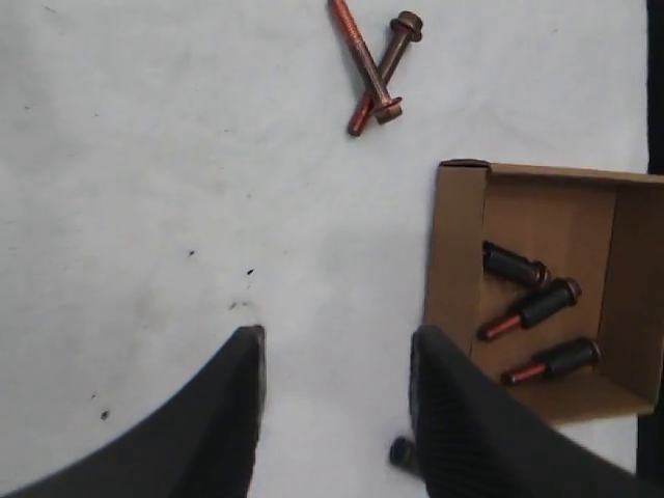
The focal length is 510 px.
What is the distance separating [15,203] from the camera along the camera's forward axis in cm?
24.0

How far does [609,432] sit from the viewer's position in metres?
0.394

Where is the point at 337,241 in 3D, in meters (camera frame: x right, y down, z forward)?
(-0.001, 0.009, 0.297)

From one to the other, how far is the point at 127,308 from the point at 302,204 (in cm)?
10.8

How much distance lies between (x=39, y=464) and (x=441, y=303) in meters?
0.227

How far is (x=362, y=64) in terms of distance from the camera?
279 millimetres

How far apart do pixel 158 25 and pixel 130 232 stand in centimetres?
10.6

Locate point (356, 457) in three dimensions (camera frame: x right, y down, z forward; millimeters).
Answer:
(11, 146, 318)

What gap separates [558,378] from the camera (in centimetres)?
35.0

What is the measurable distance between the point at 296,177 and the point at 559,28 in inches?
8.06

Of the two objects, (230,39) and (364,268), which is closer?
(230,39)

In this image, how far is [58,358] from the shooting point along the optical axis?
9.94 inches

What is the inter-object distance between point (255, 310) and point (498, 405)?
0.709 feet

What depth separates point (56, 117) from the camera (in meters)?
0.244

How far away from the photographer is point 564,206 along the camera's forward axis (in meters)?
0.348

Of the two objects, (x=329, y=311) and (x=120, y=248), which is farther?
(x=329, y=311)

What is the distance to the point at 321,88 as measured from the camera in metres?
0.285

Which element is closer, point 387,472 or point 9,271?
point 9,271

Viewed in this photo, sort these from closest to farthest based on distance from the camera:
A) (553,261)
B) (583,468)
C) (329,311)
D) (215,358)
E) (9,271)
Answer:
(583,468) < (215,358) < (9,271) < (329,311) < (553,261)

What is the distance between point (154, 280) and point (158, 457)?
8.35 inches

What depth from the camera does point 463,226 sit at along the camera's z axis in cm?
27.5

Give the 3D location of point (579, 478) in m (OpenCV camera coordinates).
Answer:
(0.030, 0.032, 0.063)

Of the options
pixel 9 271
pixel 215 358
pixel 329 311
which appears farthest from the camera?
pixel 329 311
